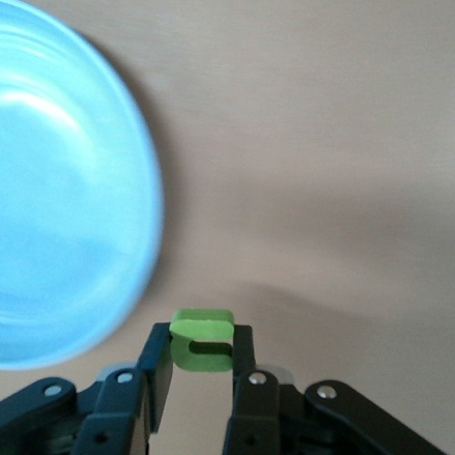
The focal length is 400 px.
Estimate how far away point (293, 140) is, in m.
0.207
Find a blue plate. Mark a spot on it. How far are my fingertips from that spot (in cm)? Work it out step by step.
Where the fingertips would meet: at (200, 362), depth ≈ 16.4 cm
Blue plate: at (28, 205), depth ≈ 22.8 cm
Ahead = object depth − fingertip depth = 22.8 − 16.4 = 6.4 cm
Right of the fingertips ≈ -10.2 cm
Down from the fingertips ≈ -6.5 cm
Straight-line distance = √(ahead² + right² + down²) = √(6.4² + (-10.2)² + (-6.5)²) = 13.7 cm
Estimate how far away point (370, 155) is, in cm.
20.4
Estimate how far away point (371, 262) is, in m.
0.214
